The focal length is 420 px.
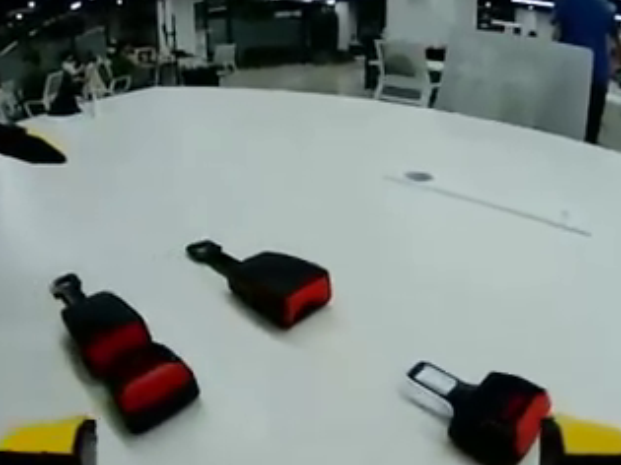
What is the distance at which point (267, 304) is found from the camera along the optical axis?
28.5cm

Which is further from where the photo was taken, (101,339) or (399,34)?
(399,34)

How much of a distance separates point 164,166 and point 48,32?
6.643 metres

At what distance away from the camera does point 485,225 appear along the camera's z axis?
0.437 metres

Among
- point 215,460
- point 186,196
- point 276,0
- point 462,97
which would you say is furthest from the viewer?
point 276,0

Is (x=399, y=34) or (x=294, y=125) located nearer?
(x=294, y=125)

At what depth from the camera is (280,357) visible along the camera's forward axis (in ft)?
0.857

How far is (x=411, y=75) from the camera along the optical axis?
286.2cm

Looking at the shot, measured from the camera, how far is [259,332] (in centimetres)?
28.5

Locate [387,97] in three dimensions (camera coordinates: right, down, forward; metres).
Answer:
(0.574, -1.006, 2.947)

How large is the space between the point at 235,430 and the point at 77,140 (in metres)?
0.898

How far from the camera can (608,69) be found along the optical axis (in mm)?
1869

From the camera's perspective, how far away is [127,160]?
0.677m

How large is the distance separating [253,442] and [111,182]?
50.0cm

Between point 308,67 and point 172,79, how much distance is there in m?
2.072

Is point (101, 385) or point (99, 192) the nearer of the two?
point (101, 385)

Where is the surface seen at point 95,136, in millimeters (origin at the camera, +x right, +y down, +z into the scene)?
(-511, -231, 879)

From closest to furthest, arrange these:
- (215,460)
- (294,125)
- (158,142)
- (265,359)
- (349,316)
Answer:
1. (215,460)
2. (265,359)
3. (349,316)
4. (158,142)
5. (294,125)

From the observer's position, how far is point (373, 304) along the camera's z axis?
0.314 m

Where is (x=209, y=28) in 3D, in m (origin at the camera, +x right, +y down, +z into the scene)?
(-1.616, -3.330, 6.050)

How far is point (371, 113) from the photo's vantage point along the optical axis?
1.013 metres

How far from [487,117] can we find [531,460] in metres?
1.052

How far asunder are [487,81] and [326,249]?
92.5 centimetres
